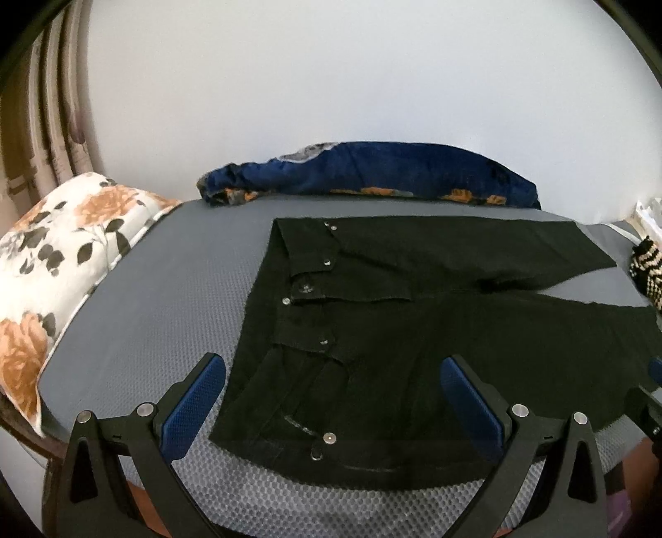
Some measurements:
So how far away from us is the spot at (x=392, y=95) in this picture?
=> 0.445 metres
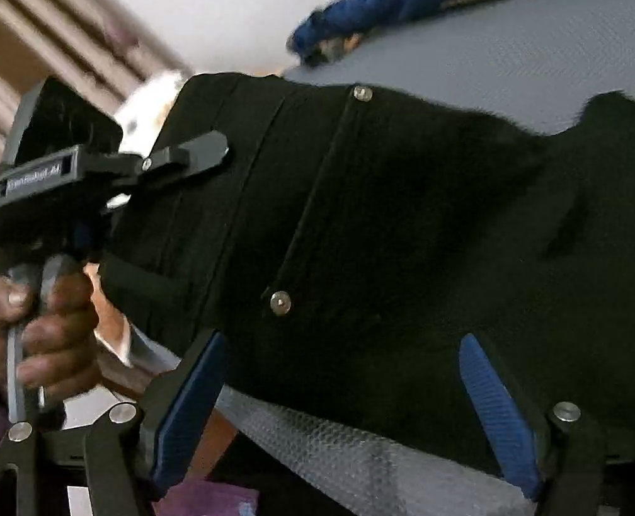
So how far away from us is the spot at (x=176, y=53) in this picture?
=> 0.942 metres
